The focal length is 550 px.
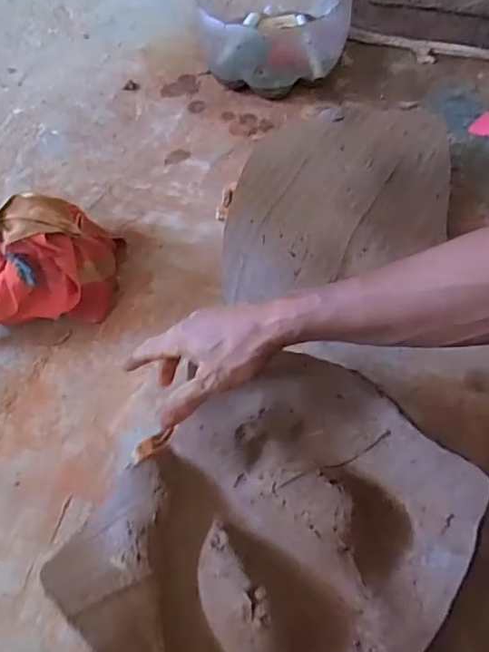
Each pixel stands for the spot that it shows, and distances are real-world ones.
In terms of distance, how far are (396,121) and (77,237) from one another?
0.42 meters

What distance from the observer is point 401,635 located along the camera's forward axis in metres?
0.43

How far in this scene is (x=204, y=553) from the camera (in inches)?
18.31

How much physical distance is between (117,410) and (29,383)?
11.5cm

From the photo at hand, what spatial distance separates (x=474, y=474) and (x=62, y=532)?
36.7 cm

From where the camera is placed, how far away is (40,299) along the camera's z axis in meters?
0.61

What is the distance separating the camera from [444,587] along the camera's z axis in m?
0.43

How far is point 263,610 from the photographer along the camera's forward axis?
42.6cm

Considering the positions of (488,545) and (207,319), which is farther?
(488,545)

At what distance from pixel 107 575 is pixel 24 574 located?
11.3 centimetres

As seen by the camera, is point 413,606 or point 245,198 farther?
point 245,198

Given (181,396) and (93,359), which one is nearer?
(181,396)

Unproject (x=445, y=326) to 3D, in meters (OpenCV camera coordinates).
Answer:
(0.145, -0.001, 0.409)

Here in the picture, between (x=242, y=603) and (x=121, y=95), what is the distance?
0.76 m

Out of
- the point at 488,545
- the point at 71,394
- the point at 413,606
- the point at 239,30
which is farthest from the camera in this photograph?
the point at 239,30

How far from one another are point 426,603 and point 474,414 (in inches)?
8.32

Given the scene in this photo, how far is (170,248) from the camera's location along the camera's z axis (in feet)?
2.35

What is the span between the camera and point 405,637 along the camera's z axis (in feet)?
1.41

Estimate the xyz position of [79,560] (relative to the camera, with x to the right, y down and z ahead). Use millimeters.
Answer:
(-135, 189, 453)

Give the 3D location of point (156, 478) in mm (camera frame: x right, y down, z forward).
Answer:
(-79, 132, 491)

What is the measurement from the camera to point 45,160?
80.8cm

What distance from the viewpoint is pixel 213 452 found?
1.704 ft

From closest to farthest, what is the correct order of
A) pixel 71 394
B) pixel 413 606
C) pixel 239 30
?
pixel 413 606, pixel 71 394, pixel 239 30
